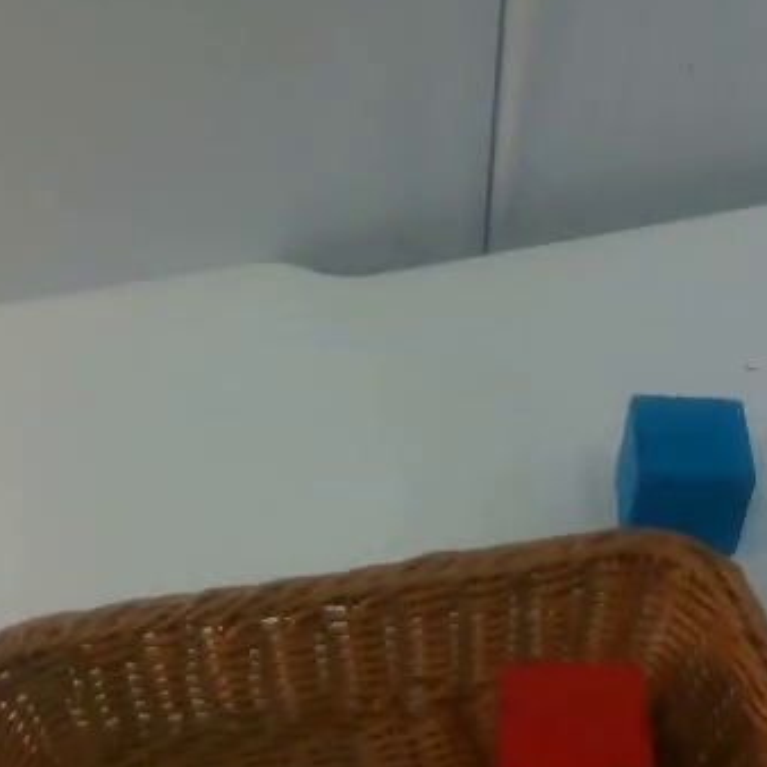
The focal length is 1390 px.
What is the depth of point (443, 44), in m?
0.702
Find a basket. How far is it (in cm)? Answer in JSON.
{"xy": [332, 693], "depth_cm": 52.6}
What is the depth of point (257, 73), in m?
0.684
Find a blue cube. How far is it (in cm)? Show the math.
Location: (684, 464)
Opposite edges: (621, 454), (755, 481)
Apparent size = sqrt((755 - 621)^2 + (481 - 454)^2) = 137 px
Actual size ≈ 5.7 cm
Depth = focal length * actual size / apparent size = 1390 * 5.7 / 137 = 57.8 cm
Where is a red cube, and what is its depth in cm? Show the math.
Location: (572, 731)
Opposite edges: (498, 757), (652, 757)
Apparent size = 652 - 498 = 154 px
Actual size ≈ 5.0 cm
Depth = focal length * actual size / apparent size = 1390 * 5.0 / 154 = 45.1 cm
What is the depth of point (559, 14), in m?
0.710
